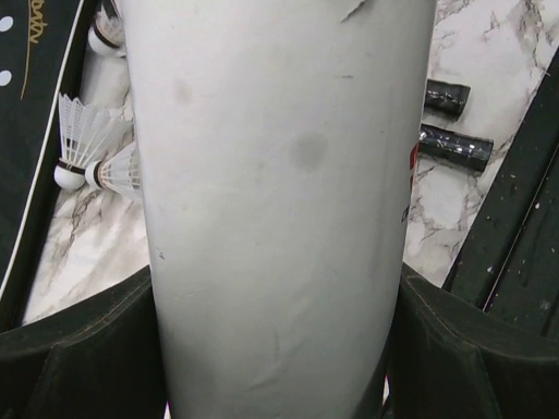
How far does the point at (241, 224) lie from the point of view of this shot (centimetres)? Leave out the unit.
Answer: 7.5
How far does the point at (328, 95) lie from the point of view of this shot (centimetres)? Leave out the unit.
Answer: 6.8
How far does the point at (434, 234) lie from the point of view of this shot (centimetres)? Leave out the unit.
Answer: 33.6
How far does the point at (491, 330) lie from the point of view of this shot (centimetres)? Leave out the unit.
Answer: 7.8
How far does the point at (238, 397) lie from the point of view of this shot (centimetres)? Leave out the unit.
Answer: 8.8
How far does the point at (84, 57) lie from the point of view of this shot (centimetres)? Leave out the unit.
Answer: 43.7
